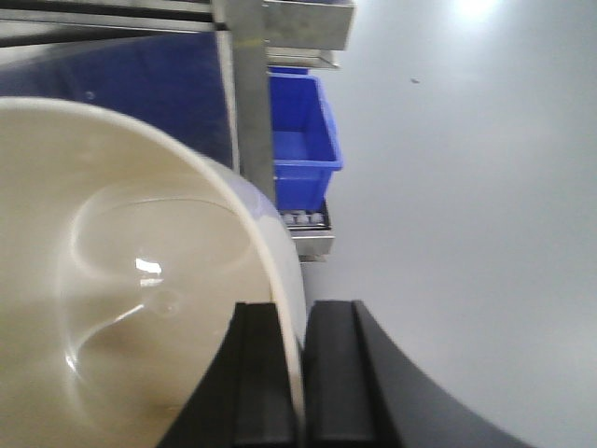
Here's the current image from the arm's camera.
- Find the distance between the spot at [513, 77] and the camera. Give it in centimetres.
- approx. 195.6 centimetres
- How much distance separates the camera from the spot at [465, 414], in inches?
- approx. 2.8 inches
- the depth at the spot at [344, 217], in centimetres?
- approx. 136.8 centimetres
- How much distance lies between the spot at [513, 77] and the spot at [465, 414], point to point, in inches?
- approx. 85.0 inches
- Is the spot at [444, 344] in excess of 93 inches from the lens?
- no
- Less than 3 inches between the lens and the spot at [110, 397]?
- no
